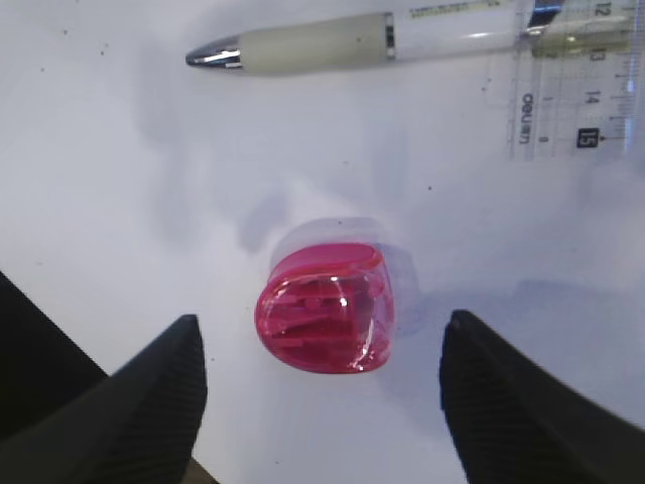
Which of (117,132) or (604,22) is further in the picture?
(117,132)

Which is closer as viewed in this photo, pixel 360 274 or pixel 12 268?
pixel 360 274

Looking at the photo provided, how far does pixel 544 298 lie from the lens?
152mm

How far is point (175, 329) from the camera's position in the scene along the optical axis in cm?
10.6

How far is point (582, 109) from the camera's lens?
0.422 ft

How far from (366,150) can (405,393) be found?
0.084 m

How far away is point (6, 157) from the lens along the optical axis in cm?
15.8

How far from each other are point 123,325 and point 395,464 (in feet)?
0.354

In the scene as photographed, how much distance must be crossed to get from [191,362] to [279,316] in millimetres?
40

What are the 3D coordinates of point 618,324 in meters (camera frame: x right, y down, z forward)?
(0.089, 0.031, 0.152)

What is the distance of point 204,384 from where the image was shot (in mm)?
117

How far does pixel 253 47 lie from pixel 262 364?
103mm

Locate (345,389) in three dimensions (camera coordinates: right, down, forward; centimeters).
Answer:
(0.7, 5.8, 17.1)

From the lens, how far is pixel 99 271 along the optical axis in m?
0.167

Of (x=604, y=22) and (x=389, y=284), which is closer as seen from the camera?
(x=604, y=22)

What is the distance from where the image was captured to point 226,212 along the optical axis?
15.5cm

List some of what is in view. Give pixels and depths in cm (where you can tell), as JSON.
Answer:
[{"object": "white pen", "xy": [354, 40], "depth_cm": 12.7}, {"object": "clear ruler", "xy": [569, 92]}, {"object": "pink pencil sharpener", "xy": [329, 307], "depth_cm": 14.3}]

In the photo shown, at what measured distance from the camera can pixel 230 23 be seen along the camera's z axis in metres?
0.138
